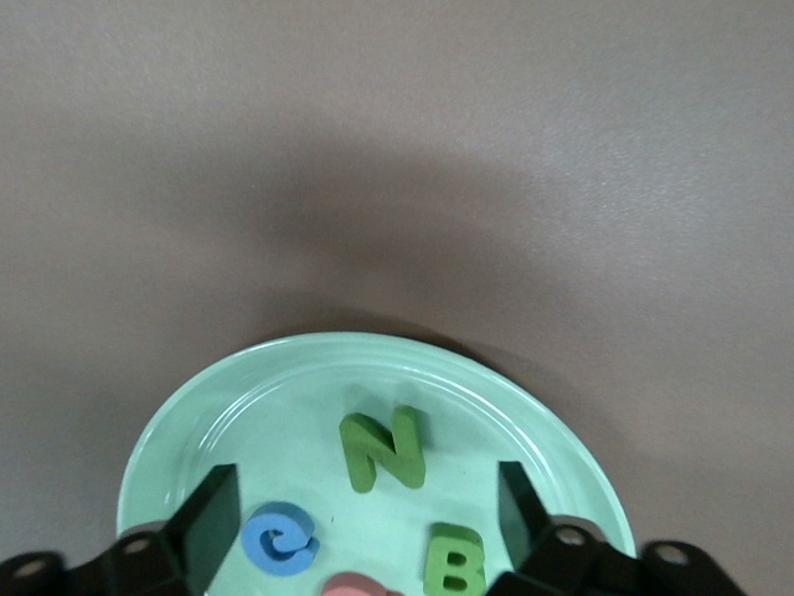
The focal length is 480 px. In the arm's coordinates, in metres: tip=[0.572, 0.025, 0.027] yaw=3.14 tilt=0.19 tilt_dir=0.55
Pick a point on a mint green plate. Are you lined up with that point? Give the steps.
Mint green plate: at (223, 410)
Where the gripper would land: (378, 446)
Error right in the image ~ -0.062 m
Error up in the image ~ 0.012 m
Image right, in the arm's axes = (cos(yaw), sin(yaw)) = (cos(3.14), sin(3.14)) = (-1.000, 0.002)
Image up, in the arm's axes = (-sin(yaw), cos(yaw)) = (-0.002, -1.000)
Move = error right * image right + error up * image up = -0.062 * (-1.000, 0.002) + 0.012 * (-0.002, -1.000) = (0.062, -0.012) m
Target = tip + move = (0.572, 0.025) + (0.062, -0.012) = (0.634, 0.013) m
Distance to move = sqrt(0.062**2 + (-0.012)**2) = 0.063 m
Lined up (within 0.02 m)? 0.063 >= 0.02, so no
